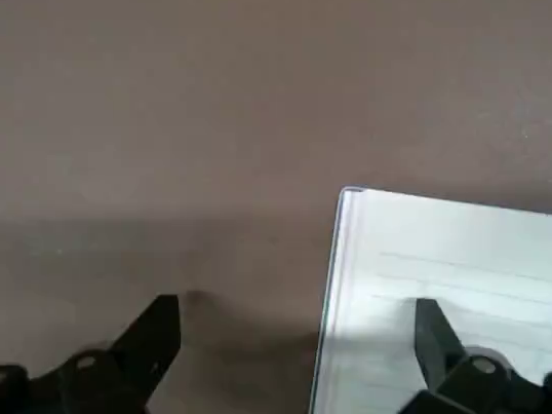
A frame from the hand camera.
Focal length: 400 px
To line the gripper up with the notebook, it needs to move 0.09 meters to the right.
